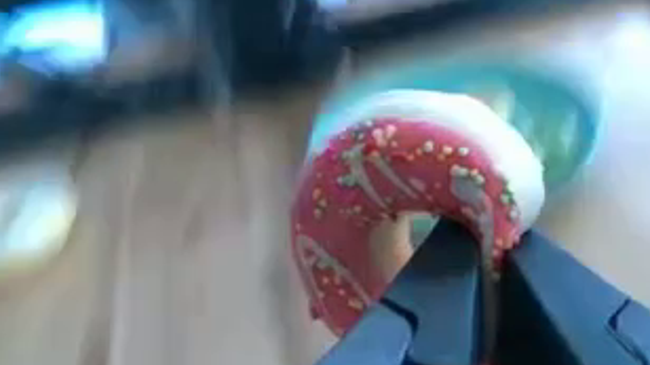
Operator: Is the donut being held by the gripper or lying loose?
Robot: Held by the gripper
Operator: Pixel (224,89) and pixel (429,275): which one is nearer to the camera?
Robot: pixel (429,275)
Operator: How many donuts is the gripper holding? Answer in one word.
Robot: One
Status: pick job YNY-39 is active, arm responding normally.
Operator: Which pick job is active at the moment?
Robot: The active pick job is YNY-39.
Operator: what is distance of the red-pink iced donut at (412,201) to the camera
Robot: 10.7 centimeters
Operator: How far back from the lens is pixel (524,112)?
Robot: 48.6 centimeters
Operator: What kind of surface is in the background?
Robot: It looks like a blurry, light brown, wood-like surface.
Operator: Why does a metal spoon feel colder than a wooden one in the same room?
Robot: Metal conducts heat away from your hand faster than wood does.
